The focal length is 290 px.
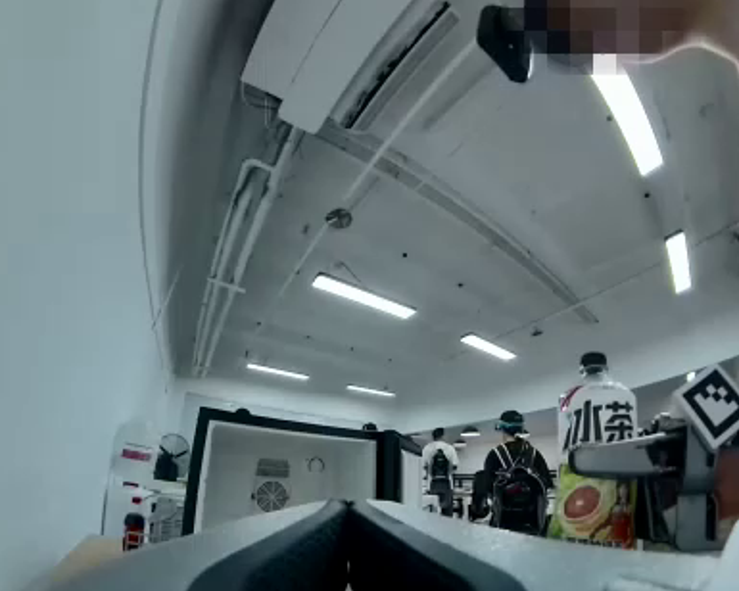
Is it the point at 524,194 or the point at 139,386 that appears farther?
the point at 524,194

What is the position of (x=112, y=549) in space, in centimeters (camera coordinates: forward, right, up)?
(50.1, -86.2, -79.5)

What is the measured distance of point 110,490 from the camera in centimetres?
109.1

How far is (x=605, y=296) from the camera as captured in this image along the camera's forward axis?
3.86 m

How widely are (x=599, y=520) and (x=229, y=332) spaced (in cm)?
593.2

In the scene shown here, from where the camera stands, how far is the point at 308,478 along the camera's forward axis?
669 millimetres

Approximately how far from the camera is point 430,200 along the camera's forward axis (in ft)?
8.83

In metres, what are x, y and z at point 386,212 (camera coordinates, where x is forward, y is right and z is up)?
(3.131, 0.186, 0.892)

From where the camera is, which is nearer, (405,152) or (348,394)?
(405,152)

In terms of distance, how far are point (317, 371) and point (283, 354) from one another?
0.91m

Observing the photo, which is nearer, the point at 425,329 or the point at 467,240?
the point at 467,240

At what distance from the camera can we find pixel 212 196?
2.52 m

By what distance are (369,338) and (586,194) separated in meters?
4.04

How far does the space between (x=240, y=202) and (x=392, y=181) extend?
132.0 cm

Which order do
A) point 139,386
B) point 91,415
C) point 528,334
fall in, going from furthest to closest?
1. point 528,334
2. point 139,386
3. point 91,415

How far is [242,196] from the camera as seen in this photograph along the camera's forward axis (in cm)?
184.9

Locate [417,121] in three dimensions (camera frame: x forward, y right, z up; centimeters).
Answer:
(221.1, 38.2, 137.6)

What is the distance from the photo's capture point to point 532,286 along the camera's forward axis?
3.97m

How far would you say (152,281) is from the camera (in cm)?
166.2

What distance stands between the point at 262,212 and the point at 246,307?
10.187ft

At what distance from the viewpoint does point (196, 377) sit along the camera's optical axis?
191.73 inches

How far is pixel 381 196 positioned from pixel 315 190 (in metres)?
0.65

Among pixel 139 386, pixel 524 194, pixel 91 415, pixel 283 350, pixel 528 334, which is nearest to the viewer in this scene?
pixel 91 415
